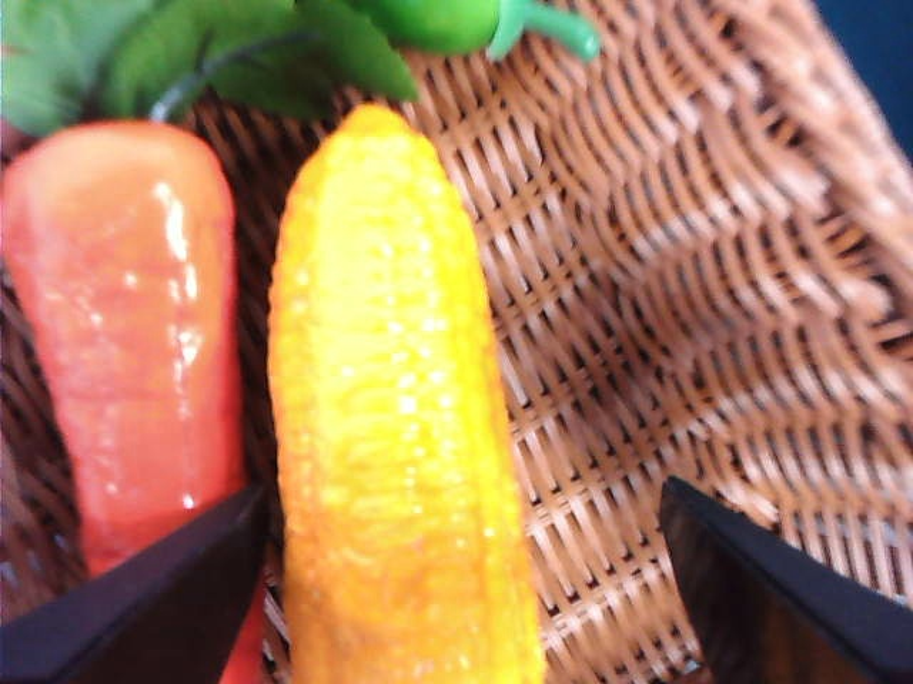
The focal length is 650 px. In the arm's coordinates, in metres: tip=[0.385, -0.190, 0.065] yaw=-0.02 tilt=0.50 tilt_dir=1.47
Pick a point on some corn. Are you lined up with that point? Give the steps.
Corn: pixel (387, 429)
Going straight down, the gripper lands at: (472, 498)
Offset right in the picture: about -0.015 m
Offset up in the picture: about 0.013 m
Picture right, in the arm's axes = (cos(yaw), sin(yaw)) = (cos(-0.02), sin(-0.02)) = (1.000, -0.020)
Picture up, in the arm's axes = (-sin(yaw), cos(yaw)) = (0.020, 1.000)
Move = offset right * picture right + offset up * picture up = -0.015 * (1.000, -0.020) + 0.013 * (0.020, 1.000) = (-0.015, 0.013) m
New position = tip + move = (0.385, -0.190) + (-0.015, 0.013) = (0.370, -0.177) m
Distance to move = sqrt((-0.015)^2 + 0.013^2) = 0.01985 m
Lined up (within 0.02 m)? 0.01985 < 0.02, so yes
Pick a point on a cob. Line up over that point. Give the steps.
Cob: pixel (458, 600)
Going straight down, the gripper lands at: (472, 498)
Offset right in the picture: about -0.004 m
Offset up in the picture: about -0.015 m
Picture right, in the arm's axes = (cos(yaw), sin(yaw)) = (cos(-0.02), sin(-0.02)) = (1.000, -0.020)
Picture up, in the arm's axes = (-sin(yaw), cos(yaw)) = (0.020, 1.000)
Move = offset right * picture right + offset up * picture up = -0.004 * (1.000, -0.020) + (-0.015) * (0.020, 1.000) = (-0.004, -0.015) m
New position = tip + move = (0.385, -0.190) + (-0.004, -0.015) = (0.381, -0.205) m
Distance to move = sqrt((-0.004)^2 + (-0.015)^2) = 0.016 m
Lined up before the move (within 0.02 m)? 0.016 < 0.02, so yes
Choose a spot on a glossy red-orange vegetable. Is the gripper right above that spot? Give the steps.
Glossy red-orange vegetable: pixel (121, 314)
Going straight down, the gripper lands at: (472, 498)
Offset right in the picture: about -0.063 m
Offset up in the picture: about 0.034 m
Picture right, in the arm's axes = (cos(yaw), sin(yaw)) = (cos(-0.02), sin(-0.02)) = (1.000, -0.020)
Picture up, in the arm's axes = (-sin(yaw), cos(yaw)) = (0.020, 1.000)
Move = offset right * picture right + offset up * picture up = -0.063 * (1.000, -0.020) + 0.034 * (0.020, 1.000) = (-0.062, 0.035) m
New position = tip + move = (0.385, -0.190) + (-0.062, 0.035) = (0.323, -0.155) m
Distance to move = sqrt((-0.062)^2 + 0.035^2) = 0.071 m
Lined up (within 0.02 m)? 0.071 >= 0.02, so no
